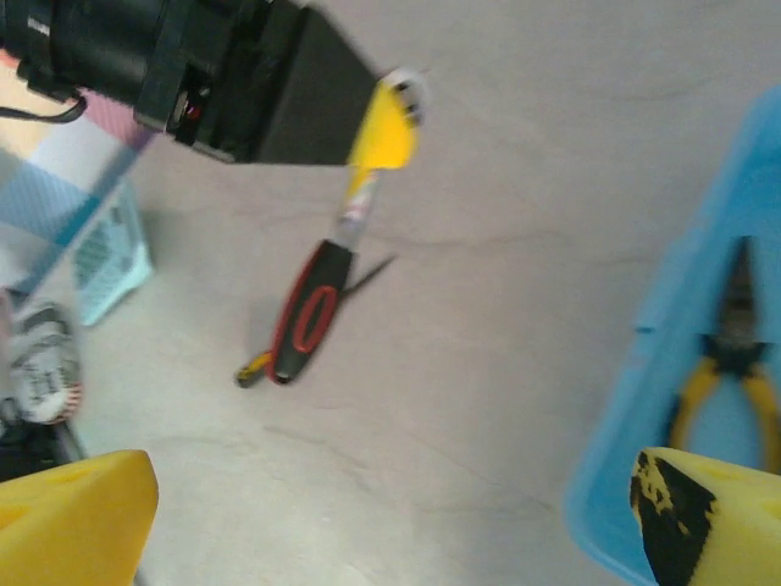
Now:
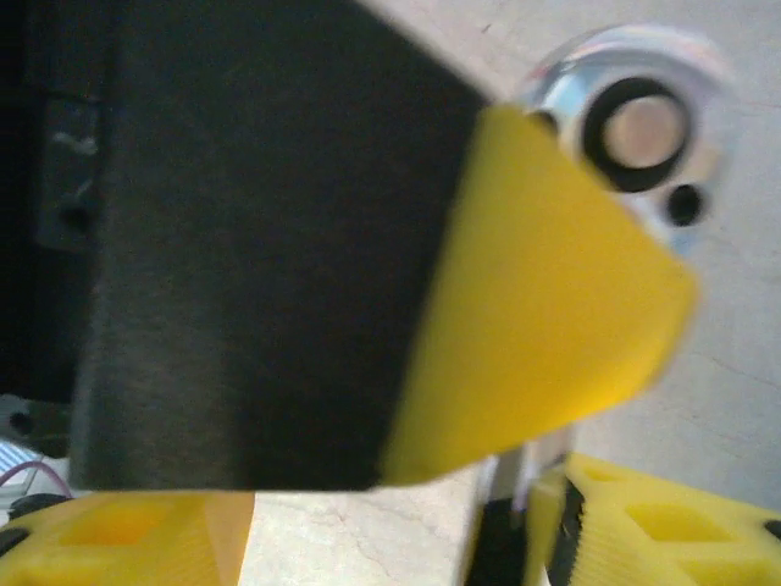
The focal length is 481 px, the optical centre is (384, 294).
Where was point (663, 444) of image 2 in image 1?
[513, 373]
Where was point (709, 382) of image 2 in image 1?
[547, 330]
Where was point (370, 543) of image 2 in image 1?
[277, 465]
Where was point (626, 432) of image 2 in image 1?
[490, 366]
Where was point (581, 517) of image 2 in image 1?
on the gripper
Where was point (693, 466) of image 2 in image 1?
[531, 387]
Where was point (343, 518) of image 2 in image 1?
[255, 446]
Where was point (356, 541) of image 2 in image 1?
[265, 464]
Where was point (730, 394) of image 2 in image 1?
[559, 338]
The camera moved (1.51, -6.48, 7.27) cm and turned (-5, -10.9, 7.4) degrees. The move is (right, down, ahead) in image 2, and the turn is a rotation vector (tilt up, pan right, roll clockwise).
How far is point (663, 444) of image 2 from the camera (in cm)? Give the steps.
Match in image 1: (513, 373)
Lens distortion: small
Corrected for the turn = (513, 373) rotated by (5, 10.9, -7.4) degrees = (623, 310)
Shift in y = 310 - 444 = -134 px
Pixels from centre = 310 - 294 = 16 px
Depth = (focal length * move down - pixels from centre * move ahead) / shift = (481 * (-6.48) - 16 * 7.27) / (-134) = (-3116.88 - 116.32) / (-134) = -3233.2 / (-134) = 24.1 cm
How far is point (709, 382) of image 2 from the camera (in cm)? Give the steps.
Match in image 1: (547, 330)
Lens distortion: small
Corrected for the turn = (547, 330) rotated by (5, 10.9, -7.4) degrees = (658, 260)
Shift in y = 260 - 382 = -122 px
Pixels from centre = 260 - 294 = -34 px
Depth = (focal length * move down - pixels from centre * move ahead) / shift = (481 * (-6.48) - (-34) * 7.27) / (-122) = (-3116.88 - (-247.18)) / (-122) = -2869.7 / (-122) = 23.5 cm
